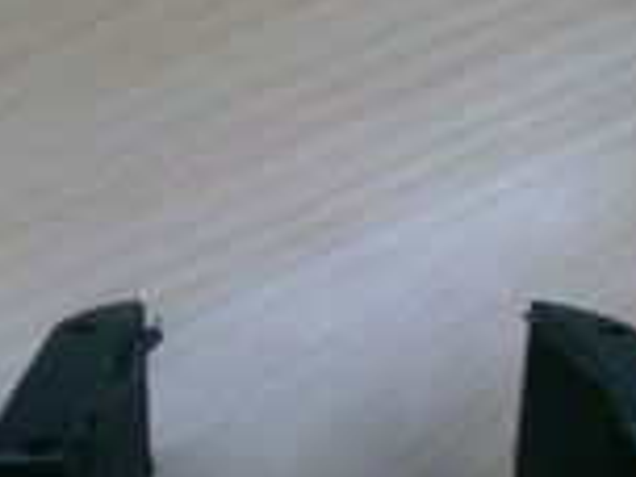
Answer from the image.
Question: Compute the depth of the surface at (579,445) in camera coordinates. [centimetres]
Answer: 8.3 centimetres from the camera.

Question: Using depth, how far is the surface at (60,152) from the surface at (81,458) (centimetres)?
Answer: It comes to 7.9 centimetres.

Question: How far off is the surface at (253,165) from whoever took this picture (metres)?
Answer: Its depth is about 0.141 metres.

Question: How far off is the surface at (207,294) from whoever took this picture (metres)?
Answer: About 0.127 metres from the camera.

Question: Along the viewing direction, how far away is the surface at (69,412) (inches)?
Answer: That's 2.9 inches.

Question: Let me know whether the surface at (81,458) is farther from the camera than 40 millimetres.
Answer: Yep.

